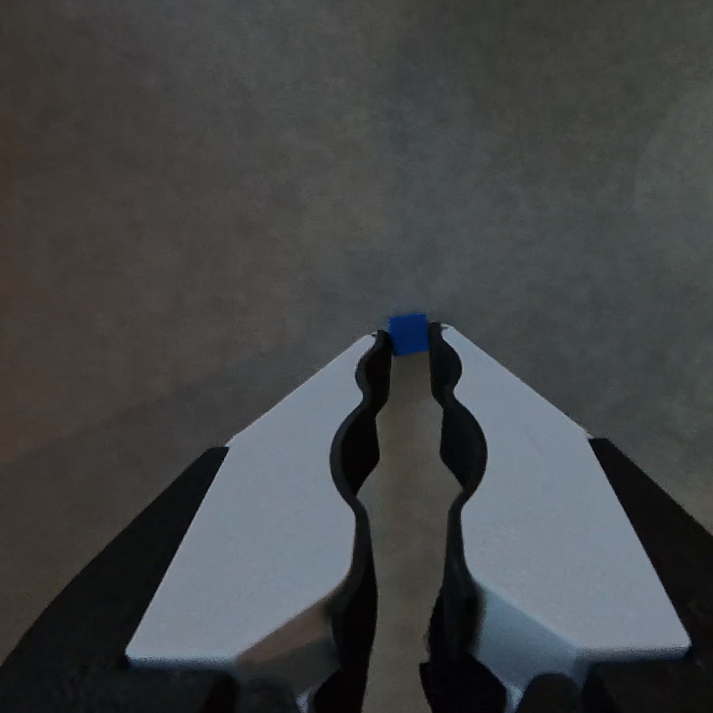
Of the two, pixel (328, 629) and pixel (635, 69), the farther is pixel (635, 69).
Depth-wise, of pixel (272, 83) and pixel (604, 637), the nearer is pixel (604, 637).
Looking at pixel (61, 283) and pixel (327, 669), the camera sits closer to pixel (327, 669).
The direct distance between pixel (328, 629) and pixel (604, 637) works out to 3cm.
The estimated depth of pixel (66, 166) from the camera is 16cm.
